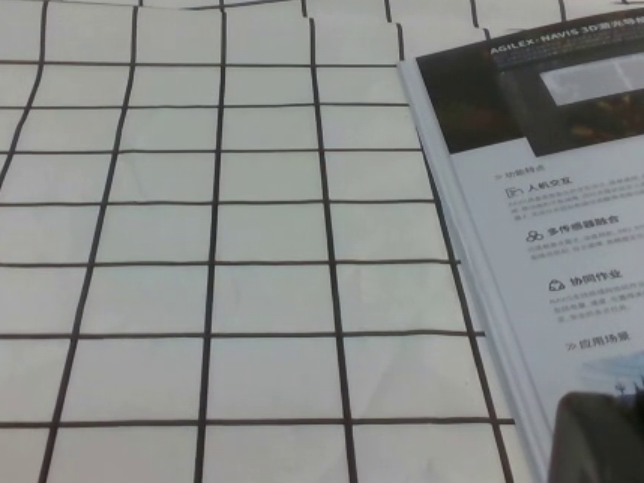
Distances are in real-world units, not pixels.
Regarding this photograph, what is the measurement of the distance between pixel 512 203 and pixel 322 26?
7.60 inches

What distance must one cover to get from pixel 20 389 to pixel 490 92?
279 mm

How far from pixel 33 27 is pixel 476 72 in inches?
9.94

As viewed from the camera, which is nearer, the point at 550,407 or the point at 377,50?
the point at 550,407

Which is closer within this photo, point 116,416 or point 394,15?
point 116,416

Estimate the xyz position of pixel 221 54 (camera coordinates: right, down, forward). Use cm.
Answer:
(-5.7, -10.7, 51.4)

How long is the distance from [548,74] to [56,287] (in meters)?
0.27

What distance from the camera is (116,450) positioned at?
306mm

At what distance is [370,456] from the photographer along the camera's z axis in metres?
0.31

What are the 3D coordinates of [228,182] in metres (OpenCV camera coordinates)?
(-0.044, -0.028, 0.423)

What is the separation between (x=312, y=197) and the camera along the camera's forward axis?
16.35 inches

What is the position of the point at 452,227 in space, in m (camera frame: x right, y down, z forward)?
(0.056, -0.006, 0.398)

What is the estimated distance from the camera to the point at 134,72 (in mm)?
498

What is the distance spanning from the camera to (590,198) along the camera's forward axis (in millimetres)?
403

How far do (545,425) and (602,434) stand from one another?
0.22m

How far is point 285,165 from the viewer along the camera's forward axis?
434 millimetres

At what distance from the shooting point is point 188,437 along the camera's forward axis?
12.23 inches

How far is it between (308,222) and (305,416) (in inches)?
4.25

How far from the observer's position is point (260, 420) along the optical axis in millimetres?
316

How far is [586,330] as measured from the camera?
347 millimetres
